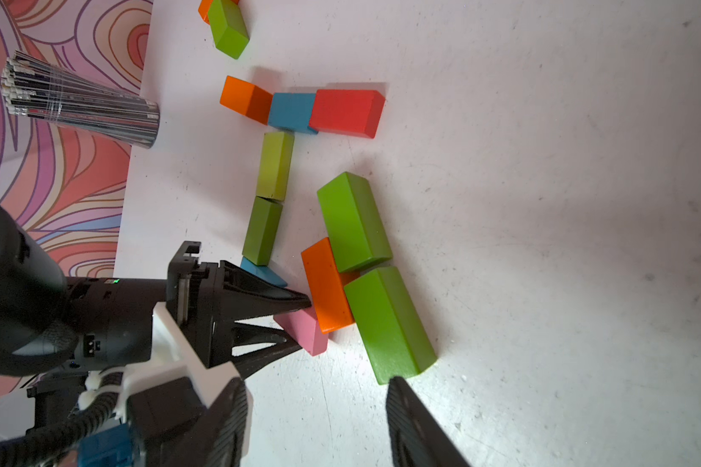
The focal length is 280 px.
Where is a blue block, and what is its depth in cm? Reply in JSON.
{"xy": [291, 106], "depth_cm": 26.2}
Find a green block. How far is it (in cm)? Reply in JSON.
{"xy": [356, 233], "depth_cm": 19.0}
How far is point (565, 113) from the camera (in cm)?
14.6
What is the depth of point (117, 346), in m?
0.18
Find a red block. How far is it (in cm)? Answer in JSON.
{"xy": [345, 110], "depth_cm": 22.1}
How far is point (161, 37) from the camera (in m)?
0.55
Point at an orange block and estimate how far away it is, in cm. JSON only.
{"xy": [325, 281], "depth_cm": 20.7}
